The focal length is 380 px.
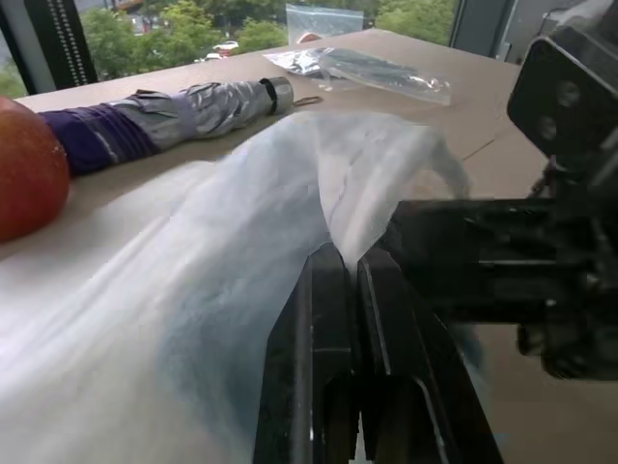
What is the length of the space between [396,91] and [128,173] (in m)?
0.334

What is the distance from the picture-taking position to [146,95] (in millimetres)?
295

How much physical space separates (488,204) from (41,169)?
22.9 centimetres

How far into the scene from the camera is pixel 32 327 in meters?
0.176

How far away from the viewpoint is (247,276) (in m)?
0.099

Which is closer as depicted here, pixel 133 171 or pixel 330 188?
pixel 330 188

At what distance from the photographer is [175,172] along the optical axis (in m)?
0.299

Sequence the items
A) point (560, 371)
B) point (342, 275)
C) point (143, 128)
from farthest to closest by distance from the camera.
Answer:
point (143, 128), point (560, 371), point (342, 275)

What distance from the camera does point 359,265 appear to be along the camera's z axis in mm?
79

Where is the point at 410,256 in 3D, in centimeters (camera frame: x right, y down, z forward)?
(2.5, 0.6, 9.4)

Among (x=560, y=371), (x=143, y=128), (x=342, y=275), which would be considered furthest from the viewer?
(x=143, y=128)

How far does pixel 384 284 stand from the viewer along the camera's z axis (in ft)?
0.236

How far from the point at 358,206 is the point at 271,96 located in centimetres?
30.7

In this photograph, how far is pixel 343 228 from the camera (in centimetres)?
8.9

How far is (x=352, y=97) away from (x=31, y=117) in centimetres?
33.6

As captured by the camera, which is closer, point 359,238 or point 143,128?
point 359,238

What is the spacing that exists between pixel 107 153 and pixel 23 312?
133 millimetres

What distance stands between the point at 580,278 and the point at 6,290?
0.250 metres

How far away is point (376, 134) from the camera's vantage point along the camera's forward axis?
108 millimetres

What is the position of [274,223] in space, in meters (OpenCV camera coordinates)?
(-0.010, -0.003, 0.108)

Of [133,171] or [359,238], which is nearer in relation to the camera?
[359,238]

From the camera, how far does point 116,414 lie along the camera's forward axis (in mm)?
129

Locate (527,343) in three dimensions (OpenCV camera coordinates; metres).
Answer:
(0.064, 0.032, 0.111)
